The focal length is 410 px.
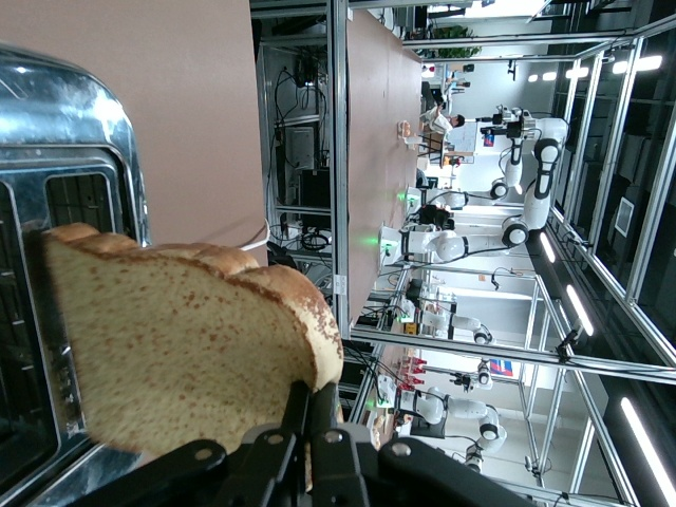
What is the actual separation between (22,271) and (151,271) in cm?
7.4

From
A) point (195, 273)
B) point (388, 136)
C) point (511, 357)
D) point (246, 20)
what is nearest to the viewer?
point (195, 273)

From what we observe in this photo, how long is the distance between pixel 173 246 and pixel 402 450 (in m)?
0.122

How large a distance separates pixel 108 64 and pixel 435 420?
2523 mm

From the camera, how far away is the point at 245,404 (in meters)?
0.163

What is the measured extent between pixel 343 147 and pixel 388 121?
2.404ft

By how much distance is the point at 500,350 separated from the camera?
1599mm

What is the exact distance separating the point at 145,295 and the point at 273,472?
103 millimetres

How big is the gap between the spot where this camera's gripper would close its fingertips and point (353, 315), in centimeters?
156.4

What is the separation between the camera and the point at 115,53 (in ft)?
1.422

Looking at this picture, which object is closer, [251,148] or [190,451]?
[190,451]

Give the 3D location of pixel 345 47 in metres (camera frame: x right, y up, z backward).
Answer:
(0.016, 0.653, -1.275)

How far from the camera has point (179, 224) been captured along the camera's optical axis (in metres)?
0.558

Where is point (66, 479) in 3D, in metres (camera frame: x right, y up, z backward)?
(-0.143, -0.117, -0.211)

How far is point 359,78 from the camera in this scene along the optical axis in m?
1.454

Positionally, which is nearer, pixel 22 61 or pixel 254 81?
pixel 22 61

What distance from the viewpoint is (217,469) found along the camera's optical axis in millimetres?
106

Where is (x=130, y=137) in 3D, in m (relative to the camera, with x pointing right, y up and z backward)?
(-0.122, 0.068, -0.236)

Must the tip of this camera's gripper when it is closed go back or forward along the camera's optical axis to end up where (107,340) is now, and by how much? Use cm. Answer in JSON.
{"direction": "forward", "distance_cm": 2.4}

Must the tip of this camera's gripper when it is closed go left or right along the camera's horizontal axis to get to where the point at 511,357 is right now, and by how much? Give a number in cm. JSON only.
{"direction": "right", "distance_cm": 67.5}

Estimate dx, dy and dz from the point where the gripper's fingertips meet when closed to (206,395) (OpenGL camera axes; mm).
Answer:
(-45, 1, -6)

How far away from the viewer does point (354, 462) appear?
0.341 ft

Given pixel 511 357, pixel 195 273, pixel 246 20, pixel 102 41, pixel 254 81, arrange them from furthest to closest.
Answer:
1. pixel 511 357
2. pixel 254 81
3. pixel 246 20
4. pixel 102 41
5. pixel 195 273

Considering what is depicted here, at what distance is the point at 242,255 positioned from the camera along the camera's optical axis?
177mm

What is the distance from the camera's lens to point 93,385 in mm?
203

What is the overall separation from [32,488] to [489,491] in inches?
8.62

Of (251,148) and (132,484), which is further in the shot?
(251,148)
